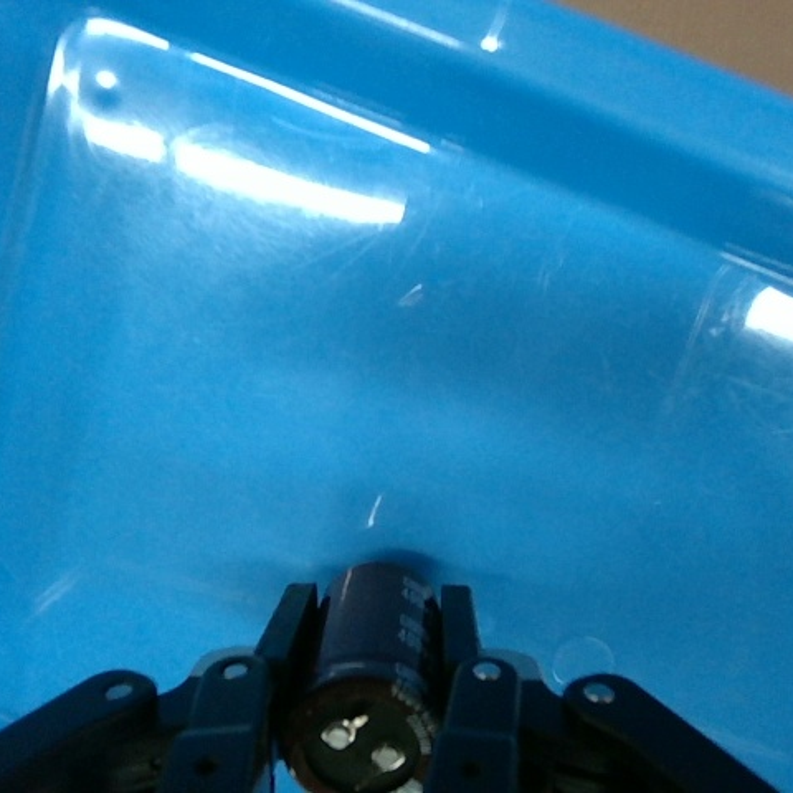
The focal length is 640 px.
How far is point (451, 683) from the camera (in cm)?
12.3
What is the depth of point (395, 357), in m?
0.153
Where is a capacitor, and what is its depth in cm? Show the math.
Pixel: (362, 727)
Edges: (311, 675), (438, 683)
Size in pixels = sqrt((438 - 311)^2 + (683 - 675)^2) = 127 px
Real size ≈ 2.3 cm
Distance = focal length * real size / size in pixels = 640 * 2.3 / 127 = 11.6 cm
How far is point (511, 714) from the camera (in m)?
0.103
